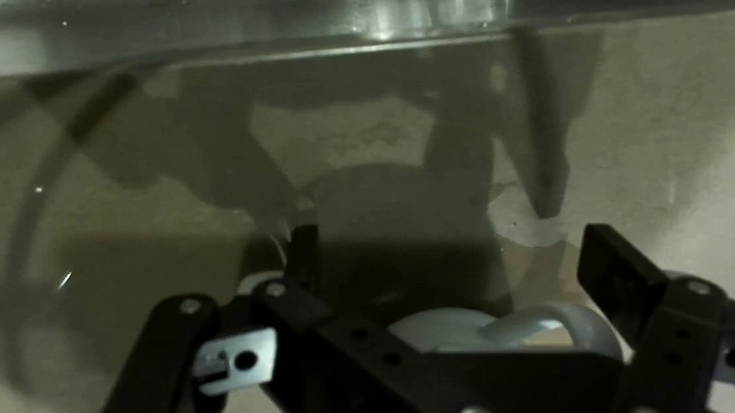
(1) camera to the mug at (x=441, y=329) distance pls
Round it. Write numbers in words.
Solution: Seventeen centimetres.
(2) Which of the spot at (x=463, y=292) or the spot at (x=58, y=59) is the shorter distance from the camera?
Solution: The spot at (x=463, y=292).
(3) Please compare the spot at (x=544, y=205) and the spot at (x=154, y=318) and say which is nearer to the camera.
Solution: The spot at (x=154, y=318).
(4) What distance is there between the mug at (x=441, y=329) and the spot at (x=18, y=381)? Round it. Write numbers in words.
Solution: Fifteen centimetres.
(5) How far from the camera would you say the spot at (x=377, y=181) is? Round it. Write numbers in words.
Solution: Sixteen centimetres.
